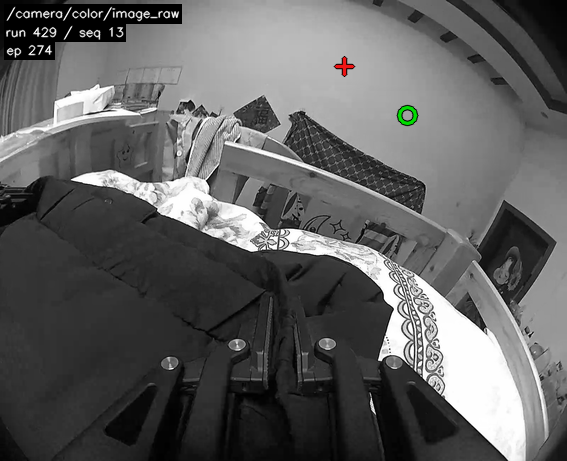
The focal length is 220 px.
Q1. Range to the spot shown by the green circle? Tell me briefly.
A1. Depth: 145.7 cm.

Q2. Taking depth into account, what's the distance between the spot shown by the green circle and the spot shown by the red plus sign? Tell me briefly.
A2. My estimate is 70.2 cm.

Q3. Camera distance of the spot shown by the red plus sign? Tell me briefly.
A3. Close to 131.8 cm.

